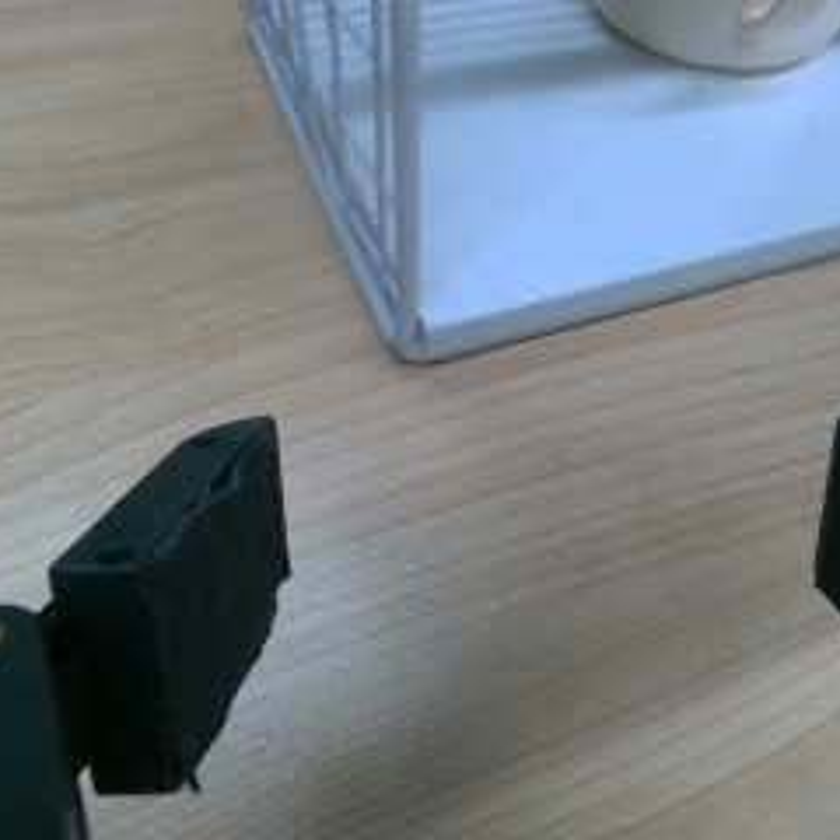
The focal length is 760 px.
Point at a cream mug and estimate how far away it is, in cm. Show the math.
Position in the image: (750, 43)
Opposite edges: (624, 35), (831, 35)
Apparent span = 831 - 624 = 207 px
Actual span ≈ 6.2 cm
Depth = focal length · actual span / apparent span = 760 · 6.2 / 207 = 22.8 cm
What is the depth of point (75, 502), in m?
0.151
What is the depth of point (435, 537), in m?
0.153
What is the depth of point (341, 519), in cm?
15.3
